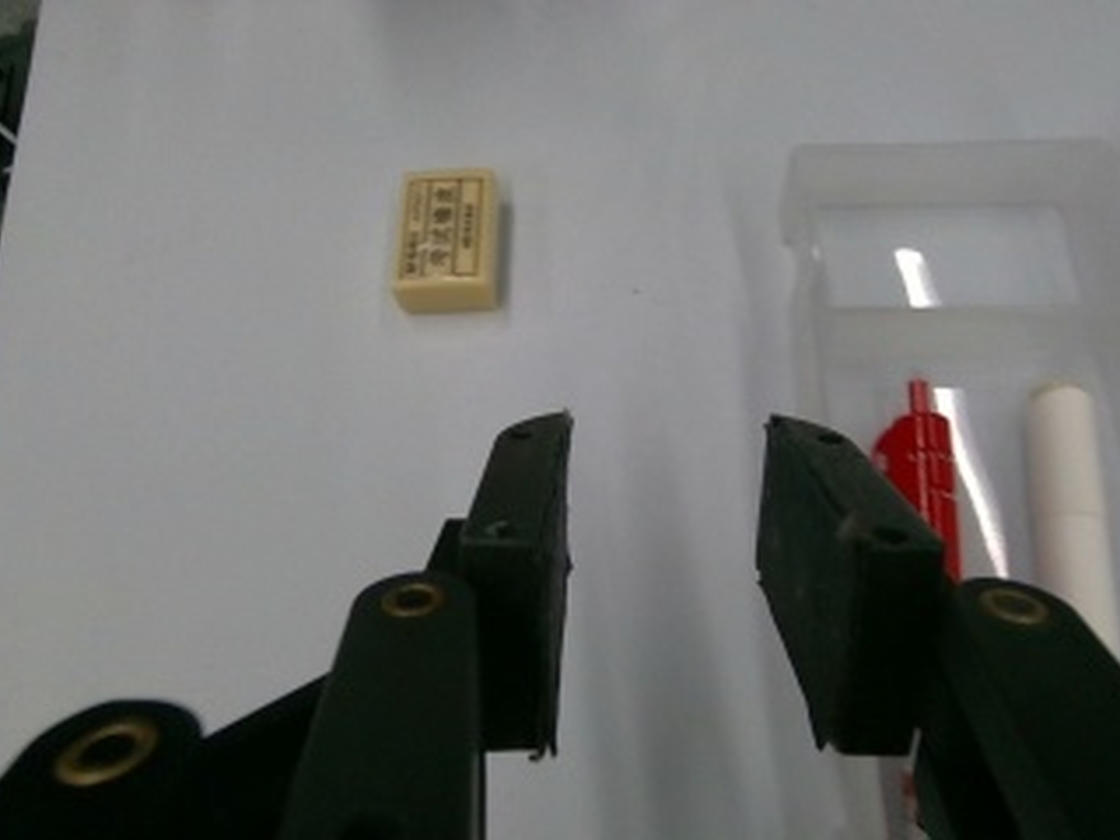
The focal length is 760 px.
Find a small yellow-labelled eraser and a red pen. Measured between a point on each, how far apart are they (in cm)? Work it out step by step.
Small yellow-labelled eraser: at (446, 281), depth ≈ 17.1 cm
Red pen: at (915, 446), depth ≈ 15.2 cm
Difference in the image plane ≈ 10.4 cm
Depth difference = 17.1 − 15.2 = 1.9 cm
Distance = √(difference in the image plane² + depth difference²) = √(10.4² + 1.9²) = 10.6 cm
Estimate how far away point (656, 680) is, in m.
0.149
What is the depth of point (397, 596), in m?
0.069
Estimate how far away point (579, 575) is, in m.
0.157
